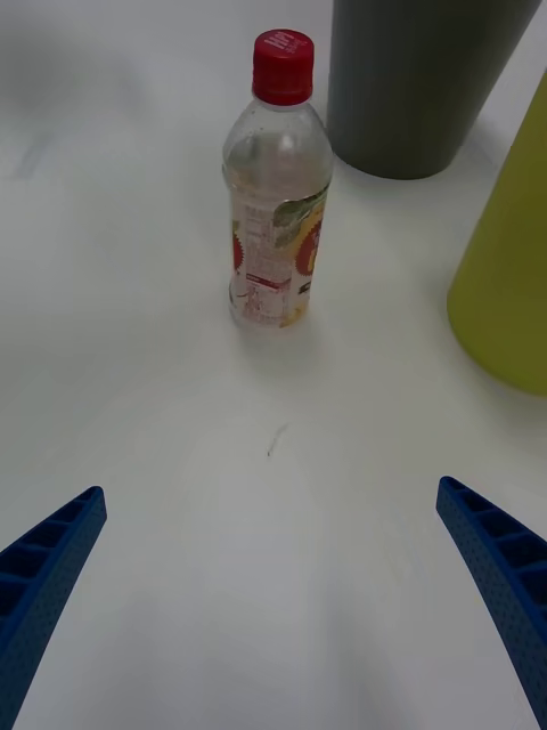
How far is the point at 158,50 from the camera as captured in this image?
602 millimetres

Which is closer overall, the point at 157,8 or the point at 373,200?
the point at 373,200

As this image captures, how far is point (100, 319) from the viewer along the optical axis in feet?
1.25

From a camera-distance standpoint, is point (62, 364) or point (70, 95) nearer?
point (62, 364)

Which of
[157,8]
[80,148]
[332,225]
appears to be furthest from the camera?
[157,8]

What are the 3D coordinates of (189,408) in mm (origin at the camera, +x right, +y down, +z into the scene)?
(-61, 31, 346)

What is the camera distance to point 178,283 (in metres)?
0.41

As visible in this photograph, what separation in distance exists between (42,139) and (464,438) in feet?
1.73

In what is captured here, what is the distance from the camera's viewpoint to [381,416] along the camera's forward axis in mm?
352

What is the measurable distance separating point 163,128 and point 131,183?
101 mm

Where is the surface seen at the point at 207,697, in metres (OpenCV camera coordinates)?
(-0.035, 0.190, 0.255)

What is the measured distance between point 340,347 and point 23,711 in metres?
0.32

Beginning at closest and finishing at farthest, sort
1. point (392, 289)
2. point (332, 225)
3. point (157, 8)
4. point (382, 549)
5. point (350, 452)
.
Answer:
point (382, 549), point (350, 452), point (392, 289), point (332, 225), point (157, 8)

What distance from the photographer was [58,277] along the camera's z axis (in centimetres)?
39.6

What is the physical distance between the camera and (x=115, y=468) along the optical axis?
0.32 metres

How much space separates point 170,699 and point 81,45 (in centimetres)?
74.1

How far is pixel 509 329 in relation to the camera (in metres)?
0.33

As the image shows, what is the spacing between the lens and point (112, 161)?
0.48 meters

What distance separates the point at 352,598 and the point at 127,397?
215 mm

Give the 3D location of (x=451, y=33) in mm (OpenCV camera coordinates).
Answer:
(149, -273, 361)

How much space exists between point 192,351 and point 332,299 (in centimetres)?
13.5

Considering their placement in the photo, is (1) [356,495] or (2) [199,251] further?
(2) [199,251]

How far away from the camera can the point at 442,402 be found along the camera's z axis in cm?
36.1
